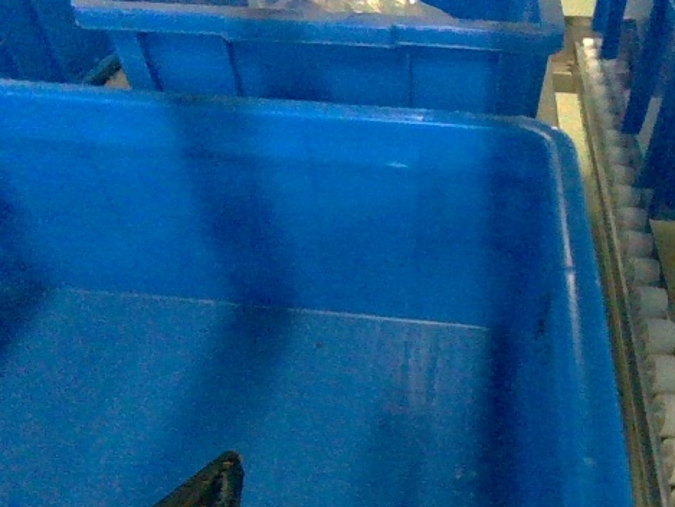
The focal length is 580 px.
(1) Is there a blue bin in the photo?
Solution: Yes, there is a blue bin in view.
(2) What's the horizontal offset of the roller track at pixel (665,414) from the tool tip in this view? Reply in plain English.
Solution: About 15.4 centimeters to the right.
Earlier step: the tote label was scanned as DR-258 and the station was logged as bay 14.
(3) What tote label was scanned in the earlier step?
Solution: DR-258
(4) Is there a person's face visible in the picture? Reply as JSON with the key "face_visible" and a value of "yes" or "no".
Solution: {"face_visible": "no"}
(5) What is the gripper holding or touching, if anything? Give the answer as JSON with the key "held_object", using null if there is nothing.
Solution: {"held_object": null}
